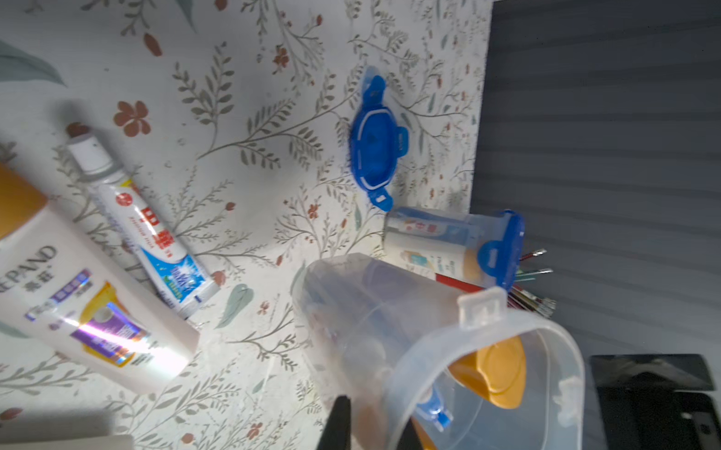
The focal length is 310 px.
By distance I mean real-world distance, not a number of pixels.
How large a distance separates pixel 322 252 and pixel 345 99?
5.32 inches

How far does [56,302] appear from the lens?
4.95 inches

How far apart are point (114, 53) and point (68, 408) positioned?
16.5 cm

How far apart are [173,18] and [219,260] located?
131 mm

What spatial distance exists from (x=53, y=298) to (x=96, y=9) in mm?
119

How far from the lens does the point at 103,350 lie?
142 millimetres

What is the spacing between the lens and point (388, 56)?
1.101ft

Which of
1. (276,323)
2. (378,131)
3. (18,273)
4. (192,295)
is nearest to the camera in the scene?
(18,273)

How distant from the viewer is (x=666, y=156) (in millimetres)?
518

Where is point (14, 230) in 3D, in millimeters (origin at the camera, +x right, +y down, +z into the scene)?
(-126, 2, 114)

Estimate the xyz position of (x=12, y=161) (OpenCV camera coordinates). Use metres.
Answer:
(-0.141, -0.024, 0.128)

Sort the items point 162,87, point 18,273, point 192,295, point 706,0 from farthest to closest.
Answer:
point 706,0
point 192,295
point 162,87
point 18,273

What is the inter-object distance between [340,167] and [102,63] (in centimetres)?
18.0

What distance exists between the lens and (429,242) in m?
0.349

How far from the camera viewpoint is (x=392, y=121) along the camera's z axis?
34.4 centimetres

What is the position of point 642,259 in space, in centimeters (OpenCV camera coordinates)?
(51.8, 5.9, 55.7)

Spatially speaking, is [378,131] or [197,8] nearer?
[197,8]

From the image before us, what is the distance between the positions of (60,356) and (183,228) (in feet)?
0.259

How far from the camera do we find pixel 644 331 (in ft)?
1.878

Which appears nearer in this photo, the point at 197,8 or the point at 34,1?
the point at 34,1

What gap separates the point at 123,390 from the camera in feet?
0.565

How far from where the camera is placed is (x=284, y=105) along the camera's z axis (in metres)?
0.234

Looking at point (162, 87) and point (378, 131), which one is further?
point (378, 131)
